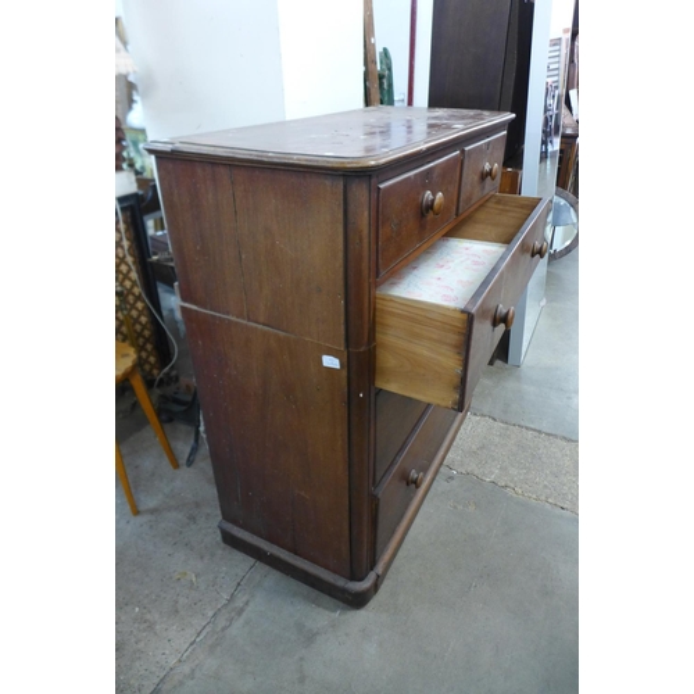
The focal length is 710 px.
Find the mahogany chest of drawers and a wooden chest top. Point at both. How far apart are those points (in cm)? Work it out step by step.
Mahogany chest of drawers: pixel (331, 328), depth: about 185.3 cm
Wooden chest top: pixel (339, 139), depth: about 189.6 cm
Gap across the image: about 50.5 cm
Depth gap = 189.6 - 185.3 = 4.3 cm
Total distance = sqrt(gap across the image^2 + depth gap^2) = sqrt(50.5^2 + 4.3^2) = 50.7 cm
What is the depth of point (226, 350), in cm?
211.5
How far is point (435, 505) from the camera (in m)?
2.76
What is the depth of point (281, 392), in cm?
207.7
